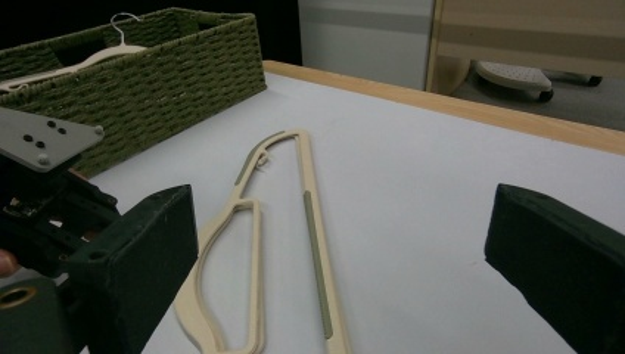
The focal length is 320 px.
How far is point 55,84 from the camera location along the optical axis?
0.347m

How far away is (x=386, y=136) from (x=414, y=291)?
0.218 meters

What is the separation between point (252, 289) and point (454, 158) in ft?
0.847

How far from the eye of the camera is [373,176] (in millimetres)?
350

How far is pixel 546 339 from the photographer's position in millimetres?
203

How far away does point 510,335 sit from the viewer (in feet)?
0.681

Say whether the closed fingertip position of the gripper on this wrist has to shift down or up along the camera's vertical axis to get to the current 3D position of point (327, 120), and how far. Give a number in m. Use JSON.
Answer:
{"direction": "up", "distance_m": 0.087}

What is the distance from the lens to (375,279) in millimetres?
250

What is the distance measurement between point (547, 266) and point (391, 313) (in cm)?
17.0

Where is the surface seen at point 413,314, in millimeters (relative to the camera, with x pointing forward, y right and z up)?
(225, 72, -97)

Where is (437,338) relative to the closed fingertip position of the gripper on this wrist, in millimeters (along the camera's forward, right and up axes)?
(98, 74, -100)

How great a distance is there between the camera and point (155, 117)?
0.436 meters

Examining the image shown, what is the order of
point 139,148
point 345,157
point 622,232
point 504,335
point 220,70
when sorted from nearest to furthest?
point 504,335 < point 622,232 < point 345,157 < point 139,148 < point 220,70

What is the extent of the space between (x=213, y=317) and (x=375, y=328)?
11.9cm

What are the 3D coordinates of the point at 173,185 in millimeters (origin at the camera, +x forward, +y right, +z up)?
(373, -162, -10)

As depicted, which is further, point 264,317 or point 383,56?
point 383,56

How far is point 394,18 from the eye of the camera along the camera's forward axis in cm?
142.5

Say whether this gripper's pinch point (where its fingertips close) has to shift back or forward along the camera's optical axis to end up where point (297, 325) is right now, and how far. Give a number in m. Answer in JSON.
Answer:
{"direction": "forward", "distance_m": 0.115}

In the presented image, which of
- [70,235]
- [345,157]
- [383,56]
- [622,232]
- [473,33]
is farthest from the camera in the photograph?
[383,56]

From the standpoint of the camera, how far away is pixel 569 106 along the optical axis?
5.113 ft

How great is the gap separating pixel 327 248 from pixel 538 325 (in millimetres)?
157

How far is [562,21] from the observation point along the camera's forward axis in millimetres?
1109

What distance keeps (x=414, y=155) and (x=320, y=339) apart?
23.4cm

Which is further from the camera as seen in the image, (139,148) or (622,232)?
(139,148)

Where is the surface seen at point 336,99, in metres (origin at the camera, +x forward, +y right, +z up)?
(0.506, 0.039, 0.122)

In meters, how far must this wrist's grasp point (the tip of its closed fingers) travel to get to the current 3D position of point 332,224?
0.192

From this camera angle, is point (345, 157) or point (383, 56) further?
point (383, 56)
